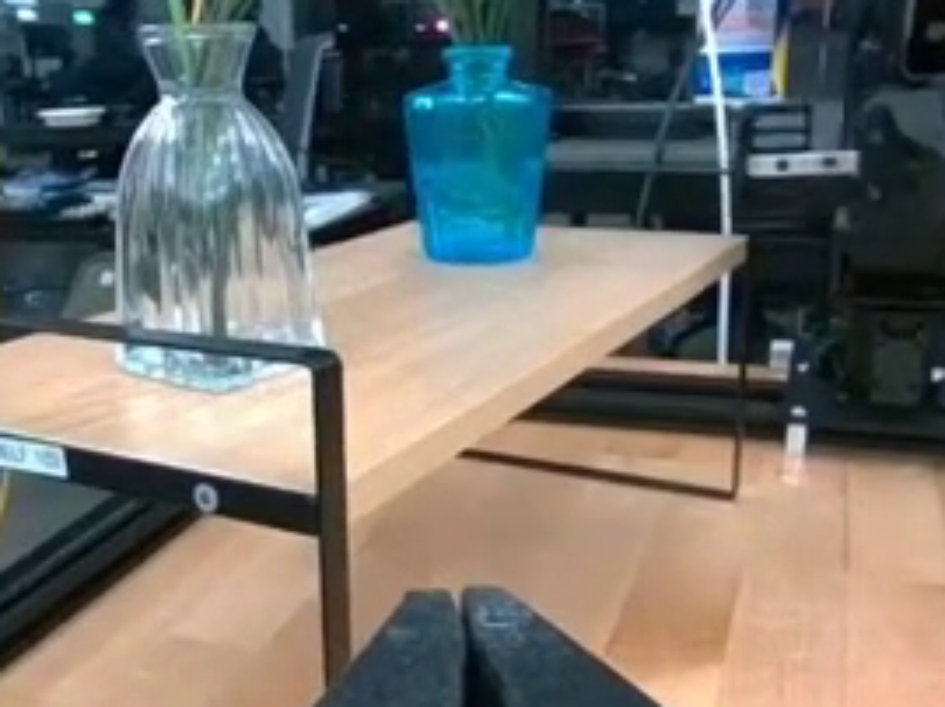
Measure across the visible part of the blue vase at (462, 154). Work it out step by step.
True size ~ 6.3 cm
Endpoints: (411, 154), (544, 154)
Apparent size = 544 - 411 = 133 px
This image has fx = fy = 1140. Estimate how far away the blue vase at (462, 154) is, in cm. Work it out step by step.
Distance from the camera = focal length * true size / apparent size = 1140 * 6.3 / 133 = 54.0 cm
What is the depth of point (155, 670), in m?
0.49
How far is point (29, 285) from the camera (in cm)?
251.9
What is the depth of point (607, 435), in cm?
75.3
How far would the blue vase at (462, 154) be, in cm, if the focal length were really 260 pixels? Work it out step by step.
Distance from the camera = focal length * true size / apparent size = 260 * 6.3 / 133 = 12.3 cm
